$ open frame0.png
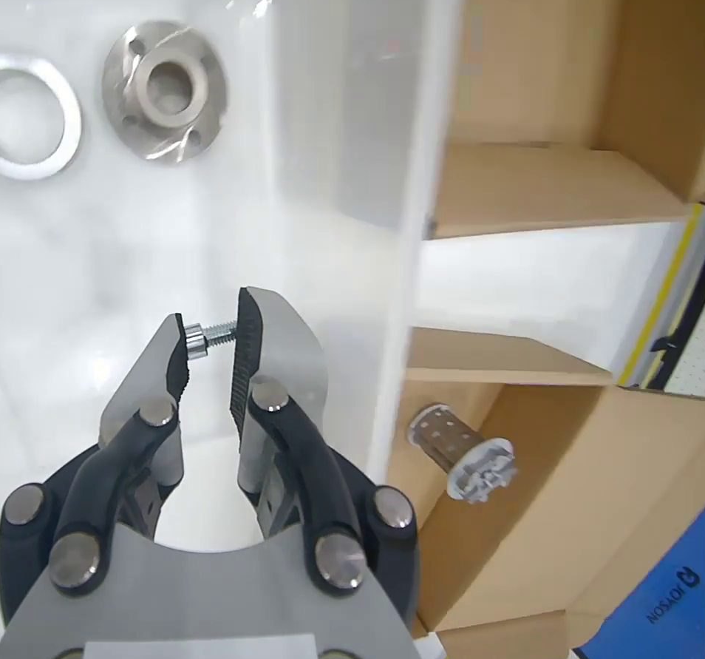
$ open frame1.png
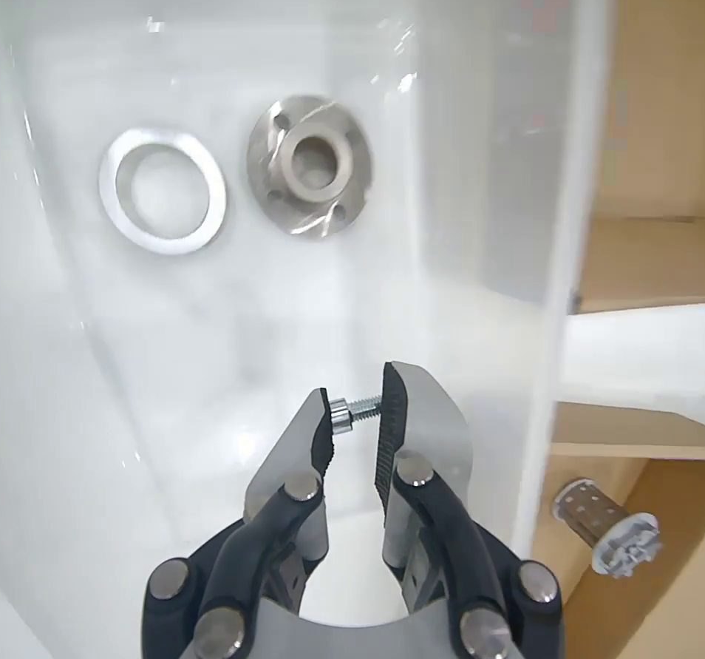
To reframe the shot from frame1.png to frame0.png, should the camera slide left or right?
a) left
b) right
b
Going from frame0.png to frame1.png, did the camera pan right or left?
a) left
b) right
a
